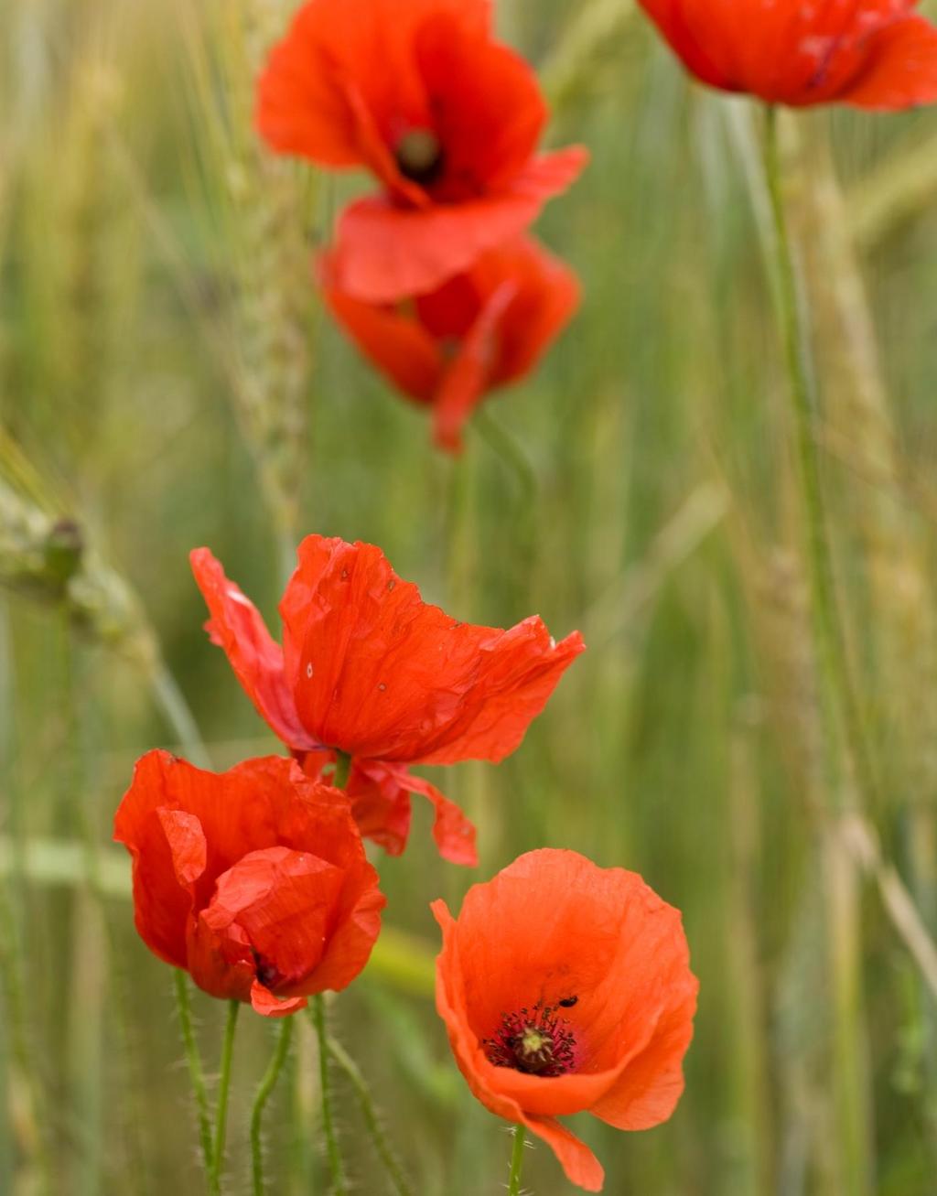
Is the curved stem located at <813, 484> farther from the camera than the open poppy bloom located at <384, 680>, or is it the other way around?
the curved stem
